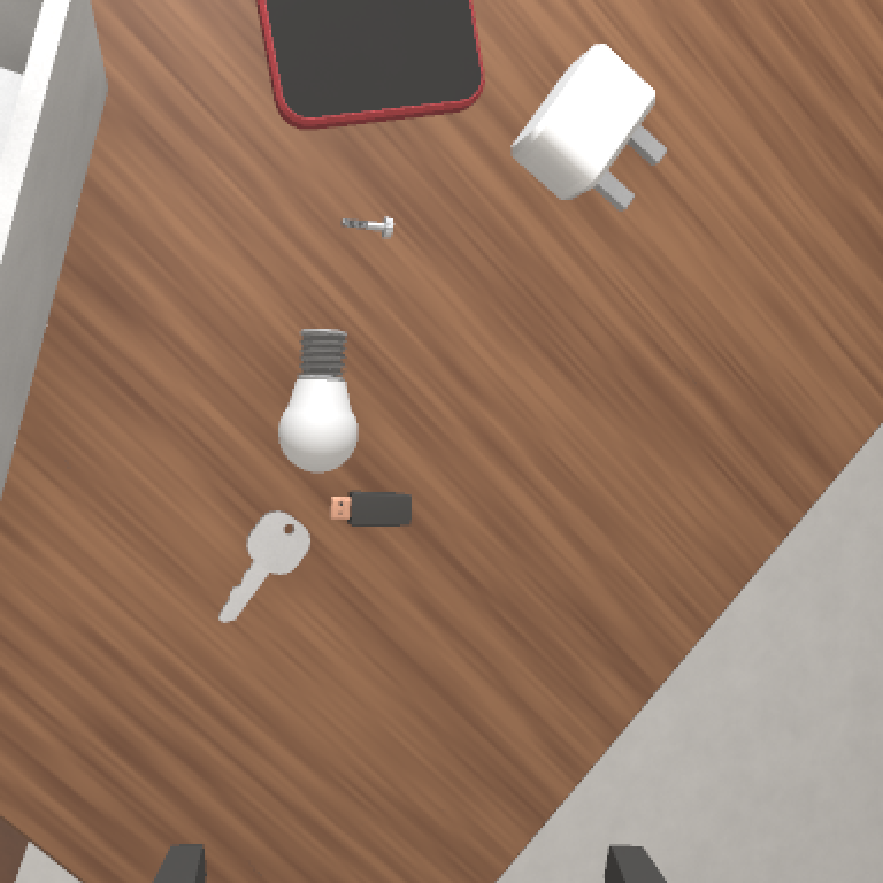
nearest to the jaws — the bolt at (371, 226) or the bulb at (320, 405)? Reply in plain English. Nearer: the bulb
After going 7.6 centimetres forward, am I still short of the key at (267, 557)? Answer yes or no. yes
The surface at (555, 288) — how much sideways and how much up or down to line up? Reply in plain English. About 7.1 centimetres to the right and 5.6 centimetres up.
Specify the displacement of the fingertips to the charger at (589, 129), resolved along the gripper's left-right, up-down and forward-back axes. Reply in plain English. Shift 7.5 centimetres to the right, 11.3 centimetres up and 20.0 centimetres forward.
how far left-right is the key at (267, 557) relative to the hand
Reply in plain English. 3.7 centimetres to the left, more or less.
